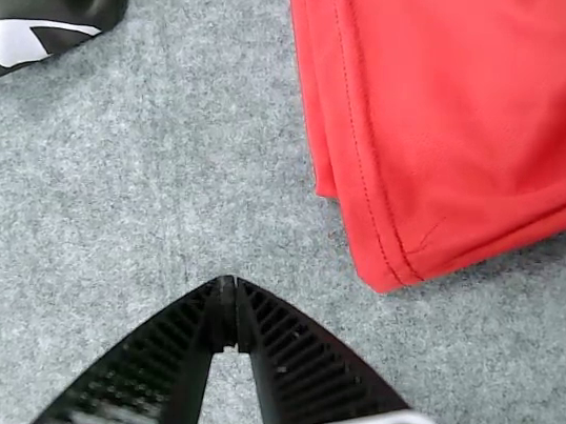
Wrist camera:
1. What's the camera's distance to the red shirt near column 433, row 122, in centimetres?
The red shirt near column 433, row 122 sits about 17.6 cm away.
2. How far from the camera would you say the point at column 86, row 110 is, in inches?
The depth is 9.0 in.
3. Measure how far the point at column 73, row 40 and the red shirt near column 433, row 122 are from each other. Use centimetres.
They're about 16.7 cm apart.
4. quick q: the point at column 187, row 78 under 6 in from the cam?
No.
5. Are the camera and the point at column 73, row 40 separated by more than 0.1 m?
Yes.
